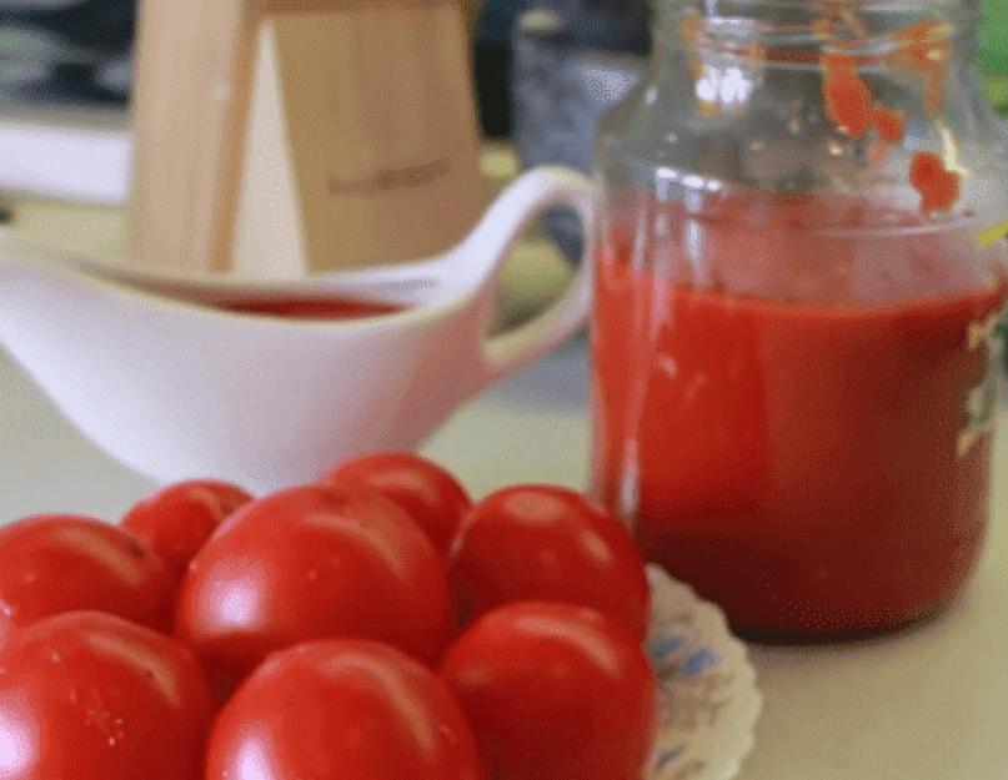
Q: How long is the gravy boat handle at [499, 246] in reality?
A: 0.060 m
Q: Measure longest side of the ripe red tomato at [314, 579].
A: 0.057 m
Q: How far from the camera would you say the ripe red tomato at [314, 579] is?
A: 0.497 m
